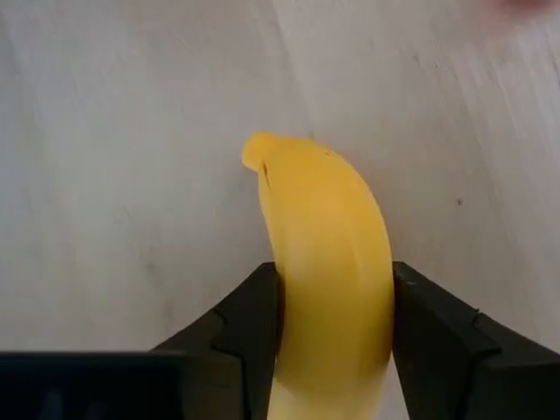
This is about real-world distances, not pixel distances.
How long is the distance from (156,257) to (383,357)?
81 mm

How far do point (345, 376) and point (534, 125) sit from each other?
92 millimetres

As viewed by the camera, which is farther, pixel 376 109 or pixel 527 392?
pixel 376 109

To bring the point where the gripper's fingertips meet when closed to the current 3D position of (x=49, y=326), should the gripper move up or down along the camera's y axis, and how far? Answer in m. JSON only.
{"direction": "down", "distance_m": 0.021}

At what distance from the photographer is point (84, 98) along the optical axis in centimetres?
13.5

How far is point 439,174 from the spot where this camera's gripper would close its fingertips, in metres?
0.05

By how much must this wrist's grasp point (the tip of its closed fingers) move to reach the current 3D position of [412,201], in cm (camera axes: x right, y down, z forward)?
(2.5, -2.3, 0.6)

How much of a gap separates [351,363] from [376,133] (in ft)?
0.23

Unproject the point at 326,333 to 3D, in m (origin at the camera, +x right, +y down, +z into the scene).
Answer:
(0.010, 0.027, 0.081)

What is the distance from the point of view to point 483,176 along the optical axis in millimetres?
111

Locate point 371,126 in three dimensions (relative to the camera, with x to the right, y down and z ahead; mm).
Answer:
(29, -26, 117)

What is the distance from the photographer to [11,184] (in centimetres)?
14.0

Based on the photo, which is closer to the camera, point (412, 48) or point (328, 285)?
point (328, 285)

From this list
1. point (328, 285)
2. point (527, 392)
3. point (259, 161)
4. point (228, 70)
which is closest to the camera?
point (527, 392)

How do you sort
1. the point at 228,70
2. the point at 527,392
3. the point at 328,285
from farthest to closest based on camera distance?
1. the point at 228,70
2. the point at 328,285
3. the point at 527,392

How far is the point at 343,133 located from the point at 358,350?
6.6cm

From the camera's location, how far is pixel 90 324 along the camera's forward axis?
0.13 meters

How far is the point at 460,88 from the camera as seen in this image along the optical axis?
113 millimetres

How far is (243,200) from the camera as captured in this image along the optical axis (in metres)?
0.12

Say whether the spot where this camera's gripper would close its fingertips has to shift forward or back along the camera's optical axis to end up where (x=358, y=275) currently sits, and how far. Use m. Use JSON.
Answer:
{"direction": "back", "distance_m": 0.028}

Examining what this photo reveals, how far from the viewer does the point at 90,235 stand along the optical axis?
0.439 feet

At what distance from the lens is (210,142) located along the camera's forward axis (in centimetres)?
12.7

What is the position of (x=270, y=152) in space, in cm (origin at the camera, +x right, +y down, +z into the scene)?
(-0.2, -1.5, 9.8)

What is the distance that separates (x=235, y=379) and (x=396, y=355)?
1.94 inches

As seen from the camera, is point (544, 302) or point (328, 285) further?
point (544, 302)

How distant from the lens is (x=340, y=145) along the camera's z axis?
0.12 m
